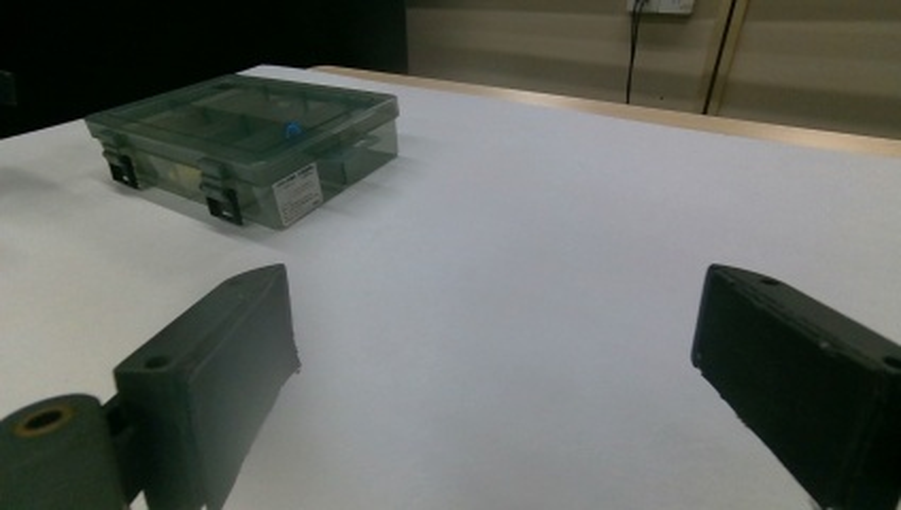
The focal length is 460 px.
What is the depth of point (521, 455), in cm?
15.8
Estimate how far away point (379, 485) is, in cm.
15.3
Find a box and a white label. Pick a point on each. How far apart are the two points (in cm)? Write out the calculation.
Box: pixel (253, 145), depth: about 28.2 cm
White label: pixel (296, 190), depth: about 28.9 cm
Offset in the image plane: about 3.6 cm
Depth offset = 28.9 - 28.2 = 0.7 cm
Total distance = sqrt(offset in the image plane^2 + depth offset^2) = sqrt(3.6^2 + 0.7^2) = 3.7 cm
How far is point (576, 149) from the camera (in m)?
0.358
